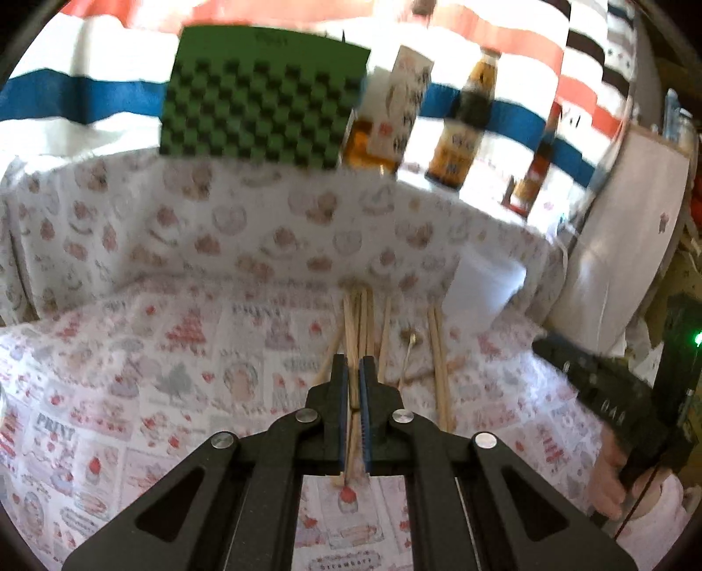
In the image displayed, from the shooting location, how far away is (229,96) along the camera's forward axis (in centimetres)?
16.4

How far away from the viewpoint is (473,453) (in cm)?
6.1

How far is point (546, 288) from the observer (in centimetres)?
48.5

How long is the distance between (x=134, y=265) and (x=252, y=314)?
0.531 ft

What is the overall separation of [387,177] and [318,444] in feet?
0.908

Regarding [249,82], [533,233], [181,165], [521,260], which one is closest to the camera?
[249,82]

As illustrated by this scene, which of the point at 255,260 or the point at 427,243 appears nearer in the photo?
the point at 255,260

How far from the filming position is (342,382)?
0.101 m

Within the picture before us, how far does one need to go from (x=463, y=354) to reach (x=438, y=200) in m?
0.190

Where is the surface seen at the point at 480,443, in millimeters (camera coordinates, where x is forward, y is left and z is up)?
(63, -38, -43)

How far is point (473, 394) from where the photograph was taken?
0.246 metres

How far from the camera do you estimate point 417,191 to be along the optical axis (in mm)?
294

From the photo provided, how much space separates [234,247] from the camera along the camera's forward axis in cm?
27.0

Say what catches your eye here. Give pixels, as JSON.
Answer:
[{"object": "single chopstick", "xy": [351, 444]}]

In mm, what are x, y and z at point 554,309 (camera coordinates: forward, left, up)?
(469, -452, -35)

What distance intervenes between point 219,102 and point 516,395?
0.422 meters

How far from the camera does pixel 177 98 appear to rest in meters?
0.148

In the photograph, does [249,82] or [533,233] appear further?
[533,233]
